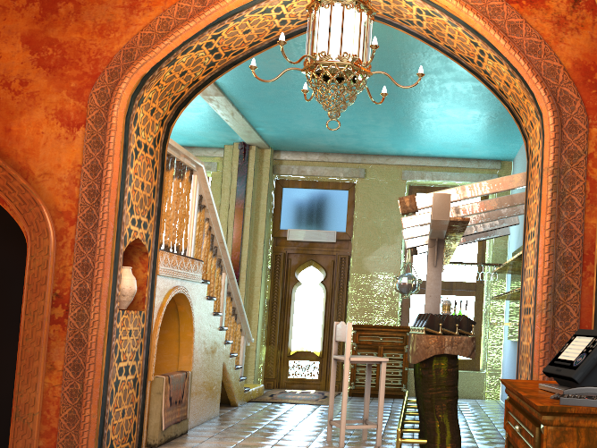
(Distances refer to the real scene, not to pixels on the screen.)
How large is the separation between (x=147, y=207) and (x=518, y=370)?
3.83 m

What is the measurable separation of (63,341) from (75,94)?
2.07 metres

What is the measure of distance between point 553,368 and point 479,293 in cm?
1037

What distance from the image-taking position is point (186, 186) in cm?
895

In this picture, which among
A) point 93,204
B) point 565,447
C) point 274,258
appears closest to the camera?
point 565,447

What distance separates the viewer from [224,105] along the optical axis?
11638 millimetres

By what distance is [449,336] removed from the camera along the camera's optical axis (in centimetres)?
737

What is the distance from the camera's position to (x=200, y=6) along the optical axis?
6826mm

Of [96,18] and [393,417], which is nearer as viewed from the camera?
[96,18]

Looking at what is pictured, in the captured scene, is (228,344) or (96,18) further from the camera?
(228,344)

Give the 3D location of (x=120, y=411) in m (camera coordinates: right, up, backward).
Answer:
(-1.53, -1.67, -7.01)

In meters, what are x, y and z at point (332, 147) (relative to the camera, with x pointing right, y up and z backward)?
(0.60, 1.37, -14.01)

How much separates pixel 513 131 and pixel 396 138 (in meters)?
2.05

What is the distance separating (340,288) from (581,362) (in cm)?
1092

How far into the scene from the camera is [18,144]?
273 inches

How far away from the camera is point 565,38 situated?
631 cm

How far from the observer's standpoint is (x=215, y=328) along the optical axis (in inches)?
395

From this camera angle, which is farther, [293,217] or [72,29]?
[293,217]

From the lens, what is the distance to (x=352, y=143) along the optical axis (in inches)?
533

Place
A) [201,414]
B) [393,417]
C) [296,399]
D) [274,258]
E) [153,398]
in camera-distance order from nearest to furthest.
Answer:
[153,398] → [201,414] → [393,417] → [296,399] → [274,258]

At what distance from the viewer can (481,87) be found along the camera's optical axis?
9786mm

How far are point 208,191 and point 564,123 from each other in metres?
4.67

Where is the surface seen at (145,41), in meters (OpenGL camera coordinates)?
(-1.29, 1.53, -6.86)
